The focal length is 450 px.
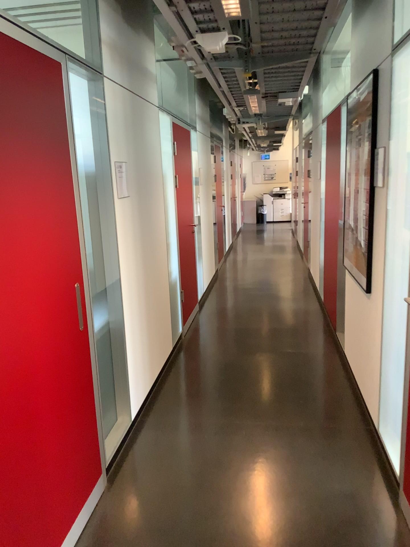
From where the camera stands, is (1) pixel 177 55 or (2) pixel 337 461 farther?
(1) pixel 177 55

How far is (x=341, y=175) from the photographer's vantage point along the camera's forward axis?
12.0ft

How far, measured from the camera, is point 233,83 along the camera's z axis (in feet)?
12.8

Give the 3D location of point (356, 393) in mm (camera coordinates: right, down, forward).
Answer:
(1114, 918, 3316)

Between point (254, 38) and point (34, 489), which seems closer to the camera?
point (34, 489)

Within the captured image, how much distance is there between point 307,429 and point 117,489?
3.96 ft

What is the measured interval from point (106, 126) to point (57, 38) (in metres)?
0.73

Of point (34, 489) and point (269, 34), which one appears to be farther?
point (269, 34)

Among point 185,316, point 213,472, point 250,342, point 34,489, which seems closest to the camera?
point 34,489

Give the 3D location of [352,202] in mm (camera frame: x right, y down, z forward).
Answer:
(1056, -459, 3232)

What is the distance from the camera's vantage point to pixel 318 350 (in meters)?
4.11

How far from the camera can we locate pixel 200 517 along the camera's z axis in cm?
217

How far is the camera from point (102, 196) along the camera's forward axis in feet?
8.23

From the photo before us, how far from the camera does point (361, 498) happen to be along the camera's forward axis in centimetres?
224

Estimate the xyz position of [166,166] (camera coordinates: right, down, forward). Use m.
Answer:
(-0.34, -0.92, 4.15)

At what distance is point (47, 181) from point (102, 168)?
722 millimetres

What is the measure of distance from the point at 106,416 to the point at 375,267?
1.78m

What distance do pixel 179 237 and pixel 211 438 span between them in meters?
2.31

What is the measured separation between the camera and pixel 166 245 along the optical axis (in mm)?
3912

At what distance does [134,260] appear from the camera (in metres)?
3.08

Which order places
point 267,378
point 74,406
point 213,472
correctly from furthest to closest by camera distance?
point 267,378
point 213,472
point 74,406

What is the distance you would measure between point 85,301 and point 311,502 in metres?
1.48

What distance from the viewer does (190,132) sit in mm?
4895
